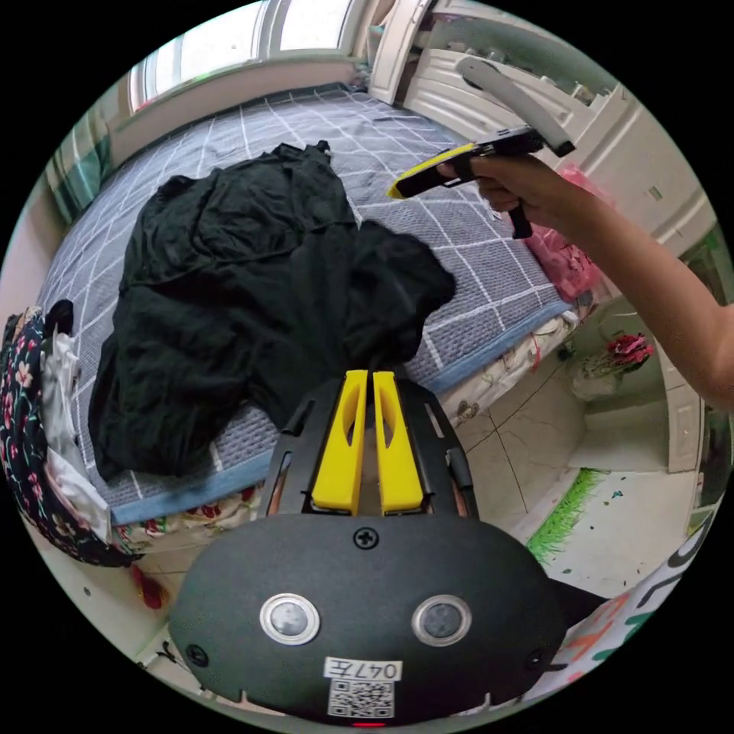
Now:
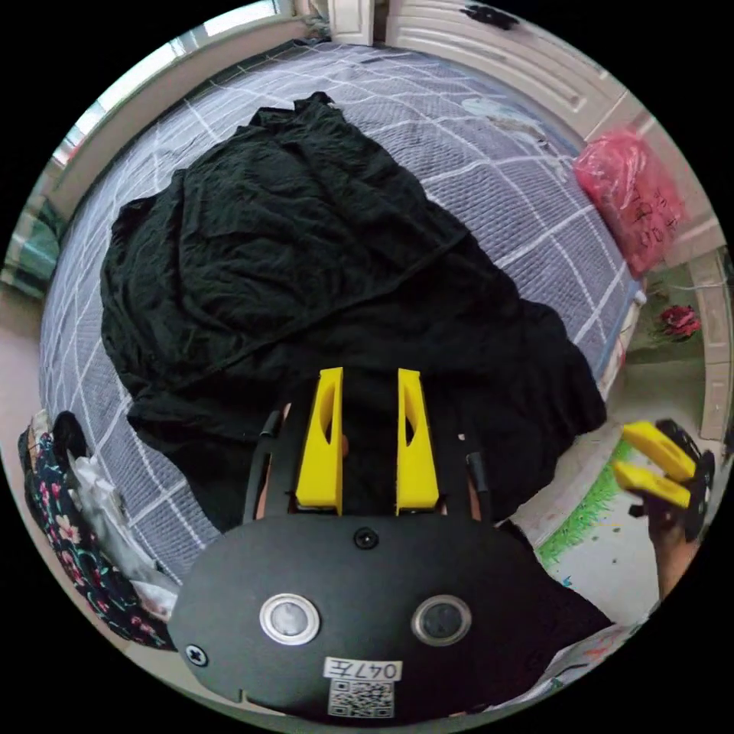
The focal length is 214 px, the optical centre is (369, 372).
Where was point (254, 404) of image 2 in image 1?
[205, 294]
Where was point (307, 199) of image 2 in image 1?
[282, 203]
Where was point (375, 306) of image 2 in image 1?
[293, 257]
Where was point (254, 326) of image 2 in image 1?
[224, 253]
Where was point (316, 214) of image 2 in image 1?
[282, 211]
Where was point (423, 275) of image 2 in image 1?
[324, 244]
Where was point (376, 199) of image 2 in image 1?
[315, 206]
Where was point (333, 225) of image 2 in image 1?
[288, 217]
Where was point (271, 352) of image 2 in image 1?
[227, 267]
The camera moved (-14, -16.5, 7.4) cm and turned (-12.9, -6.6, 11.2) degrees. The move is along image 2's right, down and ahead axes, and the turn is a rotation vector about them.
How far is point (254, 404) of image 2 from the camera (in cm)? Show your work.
Match in image 1: (205, 294)
Lens distortion: too large to triangulate
Estimated depth: about 19.6 cm
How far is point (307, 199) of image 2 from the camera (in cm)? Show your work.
Match in image 1: (282, 203)
Lens distortion: too large to triangulate
Estimated depth: about 20.5 cm
